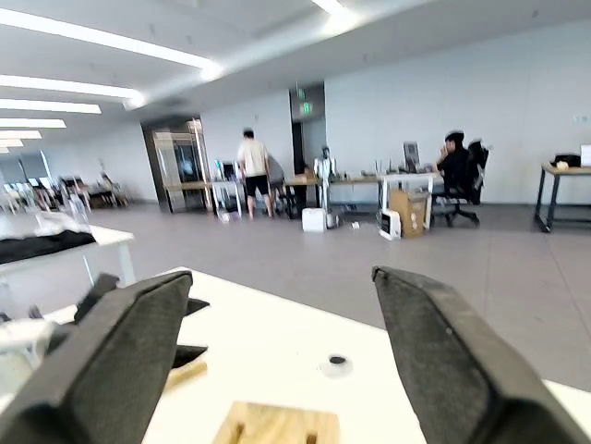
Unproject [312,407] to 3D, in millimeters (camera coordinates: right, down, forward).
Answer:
(30, 218, 383)

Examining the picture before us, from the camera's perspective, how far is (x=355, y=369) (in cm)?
44.3

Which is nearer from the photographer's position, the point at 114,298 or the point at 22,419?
the point at 22,419

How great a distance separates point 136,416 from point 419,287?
0.251 ft

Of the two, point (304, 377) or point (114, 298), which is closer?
point (114, 298)

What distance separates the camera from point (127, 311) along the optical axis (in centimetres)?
6.7

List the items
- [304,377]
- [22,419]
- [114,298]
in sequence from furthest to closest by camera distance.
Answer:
[304,377] > [114,298] > [22,419]

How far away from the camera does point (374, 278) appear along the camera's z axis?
0.10m

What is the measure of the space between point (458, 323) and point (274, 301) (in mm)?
643

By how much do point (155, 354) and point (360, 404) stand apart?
0.38 meters

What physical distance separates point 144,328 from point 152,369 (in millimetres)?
12

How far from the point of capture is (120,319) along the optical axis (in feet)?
0.21

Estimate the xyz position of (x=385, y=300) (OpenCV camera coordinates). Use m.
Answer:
(0.031, 0.017, 0.091)

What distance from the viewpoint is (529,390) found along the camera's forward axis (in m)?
0.05

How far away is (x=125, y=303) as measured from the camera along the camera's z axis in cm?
6.9

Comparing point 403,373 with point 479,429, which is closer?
point 479,429

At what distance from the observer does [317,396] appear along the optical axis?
402 mm

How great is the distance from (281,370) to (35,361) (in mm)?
318

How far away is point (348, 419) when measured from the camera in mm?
356

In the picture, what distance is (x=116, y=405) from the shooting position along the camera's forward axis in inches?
2.42

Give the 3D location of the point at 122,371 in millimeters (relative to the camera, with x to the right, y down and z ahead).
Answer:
(-38, 28, 64)

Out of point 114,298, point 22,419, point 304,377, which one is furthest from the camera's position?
point 304,377

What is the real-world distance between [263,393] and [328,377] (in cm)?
10.1
